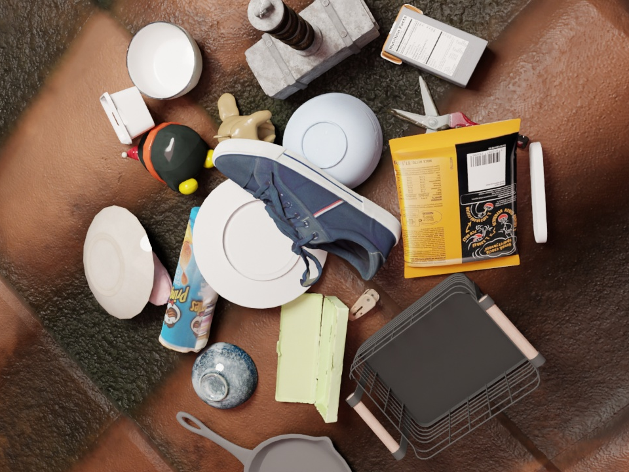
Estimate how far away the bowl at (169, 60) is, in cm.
92.5
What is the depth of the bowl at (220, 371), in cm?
99.4
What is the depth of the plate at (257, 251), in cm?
90.8
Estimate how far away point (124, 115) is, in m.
0.906
